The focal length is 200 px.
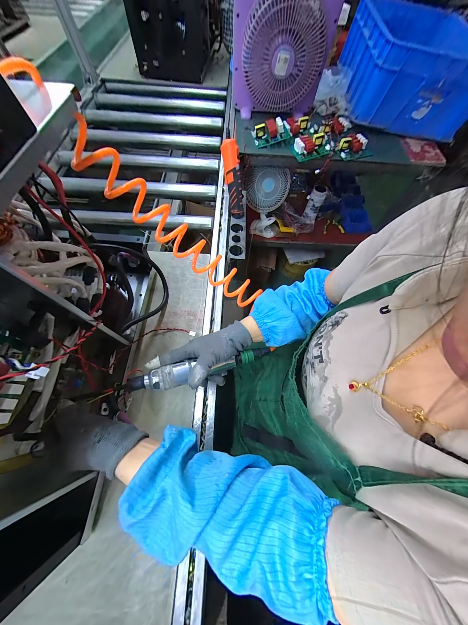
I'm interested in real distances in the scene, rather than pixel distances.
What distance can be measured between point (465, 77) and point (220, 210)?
86.4cm

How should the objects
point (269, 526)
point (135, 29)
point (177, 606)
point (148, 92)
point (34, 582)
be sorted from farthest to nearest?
point (148, 92)
point (135, 29)
point (177, 606)
point (34, 582)
point (269, 526)

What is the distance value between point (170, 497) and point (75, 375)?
23.7 centimetres

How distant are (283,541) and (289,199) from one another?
132.4cm

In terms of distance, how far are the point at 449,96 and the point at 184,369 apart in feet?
3.84

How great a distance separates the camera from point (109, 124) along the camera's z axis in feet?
2.78

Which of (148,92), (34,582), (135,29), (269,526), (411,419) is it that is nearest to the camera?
(411,419)

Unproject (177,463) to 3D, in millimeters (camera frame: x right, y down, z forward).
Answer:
(-64, 170, 228)

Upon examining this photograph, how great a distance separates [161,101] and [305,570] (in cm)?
134.8

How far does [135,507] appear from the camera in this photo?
0.21 meters

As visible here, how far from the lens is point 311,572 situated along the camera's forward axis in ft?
0.55

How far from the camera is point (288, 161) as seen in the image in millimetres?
714

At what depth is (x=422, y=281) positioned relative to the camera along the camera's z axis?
161 millimetres

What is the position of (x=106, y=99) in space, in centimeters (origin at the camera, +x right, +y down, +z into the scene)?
(-54.6, -91.1, 87.1)

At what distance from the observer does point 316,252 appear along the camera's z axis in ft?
3.99

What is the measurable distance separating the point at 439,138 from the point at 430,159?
0.09 meters

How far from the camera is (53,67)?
0.94m

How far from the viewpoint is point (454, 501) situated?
5.24 inches

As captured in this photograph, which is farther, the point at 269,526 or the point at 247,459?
the point at 247,459

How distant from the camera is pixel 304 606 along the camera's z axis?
16.3 centimetres

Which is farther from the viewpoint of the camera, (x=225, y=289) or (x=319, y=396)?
(x=225, y=289)

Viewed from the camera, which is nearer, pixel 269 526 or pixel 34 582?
pixel 269 526

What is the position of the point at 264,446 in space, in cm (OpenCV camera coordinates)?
(6.9, 29.5, 44.9)
